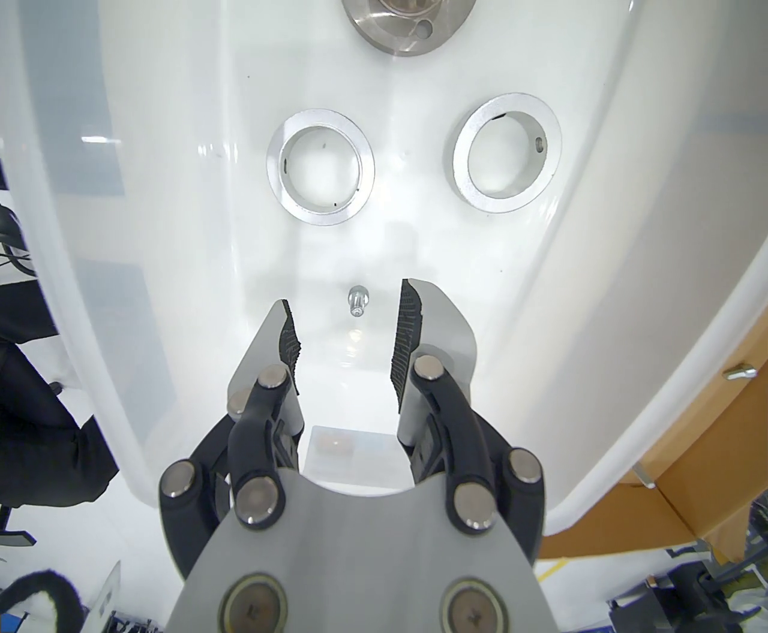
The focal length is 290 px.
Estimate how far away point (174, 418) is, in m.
0.237
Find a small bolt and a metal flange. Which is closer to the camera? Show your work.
Small bolt: at (357, 298), depth ≈ 17.2 cm
Metal flange: at (408, 24), depth ≈ 10.7 cm
Depths: 10.7 < 17.2
Answer: metal flange
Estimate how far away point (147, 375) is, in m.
0.213
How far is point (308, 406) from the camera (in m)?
0.228
